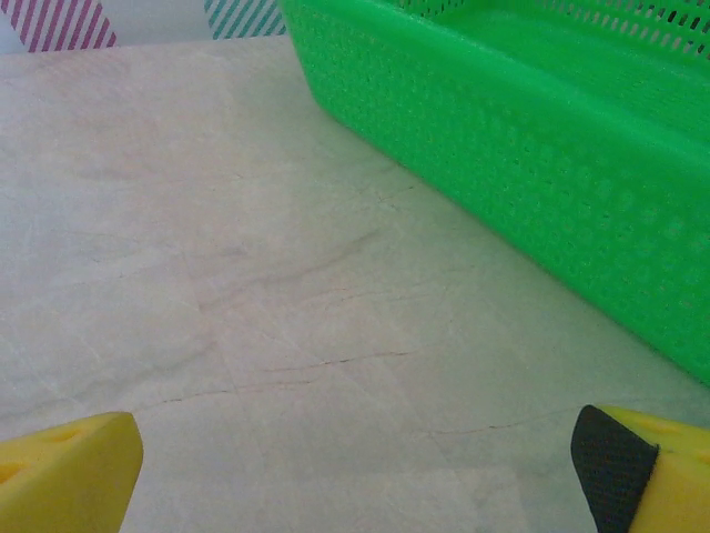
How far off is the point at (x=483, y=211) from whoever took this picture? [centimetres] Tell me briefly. In camera coordinates, the point at (x=483, y=211) has a depth of 20.1 centimetres.
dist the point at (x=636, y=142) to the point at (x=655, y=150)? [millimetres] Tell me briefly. From the point at (x=636, y=142) to the point at (x=655, y=150) it is 5 millimetres.
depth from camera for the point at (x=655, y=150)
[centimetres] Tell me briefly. The distance from the camera to the point at (x=655, y=150) is 10.6 centimetres.
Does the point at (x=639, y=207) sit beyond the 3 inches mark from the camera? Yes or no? Yes.
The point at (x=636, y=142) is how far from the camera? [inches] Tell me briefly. The point at (x=636, y=142) has a depth from the camera of 4.3 inches.
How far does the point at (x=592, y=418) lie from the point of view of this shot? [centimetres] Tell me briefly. The distance from the camera to the point at (x=592, y=418) is 8.6 centimetres.
